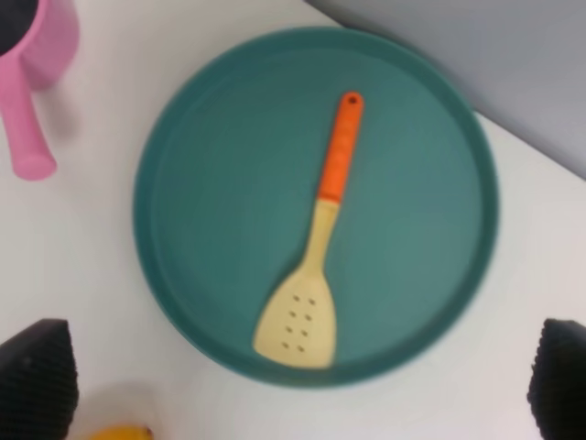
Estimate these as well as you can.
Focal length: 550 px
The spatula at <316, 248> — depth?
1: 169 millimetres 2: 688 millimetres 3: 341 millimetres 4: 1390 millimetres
3
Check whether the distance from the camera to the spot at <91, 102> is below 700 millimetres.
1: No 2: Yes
2
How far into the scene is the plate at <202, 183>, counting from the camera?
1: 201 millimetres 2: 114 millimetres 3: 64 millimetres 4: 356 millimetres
4
